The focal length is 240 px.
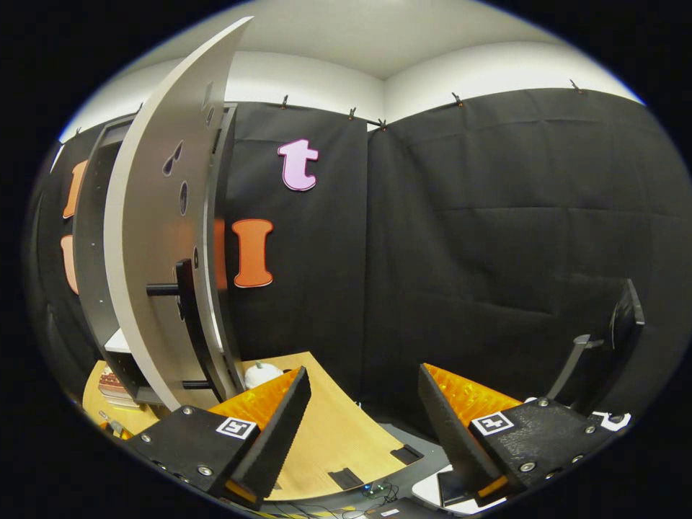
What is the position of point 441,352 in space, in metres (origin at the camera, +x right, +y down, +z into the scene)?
(0.385, 0.430, 0.805)

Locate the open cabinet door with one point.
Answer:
(150,238)

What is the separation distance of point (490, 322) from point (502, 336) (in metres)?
0.072

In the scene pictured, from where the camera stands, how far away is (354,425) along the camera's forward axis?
1.577ft

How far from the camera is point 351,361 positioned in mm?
1266

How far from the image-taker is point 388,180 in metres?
1.098

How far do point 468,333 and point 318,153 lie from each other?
3.780 feet

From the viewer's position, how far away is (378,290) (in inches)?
46.34

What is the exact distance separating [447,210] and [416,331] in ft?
1.973

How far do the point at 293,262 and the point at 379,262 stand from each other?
1.437ft

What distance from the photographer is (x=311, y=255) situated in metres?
1.099

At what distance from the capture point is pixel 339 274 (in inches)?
46.43

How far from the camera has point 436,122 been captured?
81.4 cm

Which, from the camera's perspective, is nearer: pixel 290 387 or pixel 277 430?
pixel 277 430

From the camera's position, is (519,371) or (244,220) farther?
(244,220)

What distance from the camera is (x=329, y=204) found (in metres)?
1.118

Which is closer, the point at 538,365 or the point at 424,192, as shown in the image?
the point at 538,365

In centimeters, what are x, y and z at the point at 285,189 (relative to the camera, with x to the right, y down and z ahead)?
(-28.6, -37.0, 99.4)
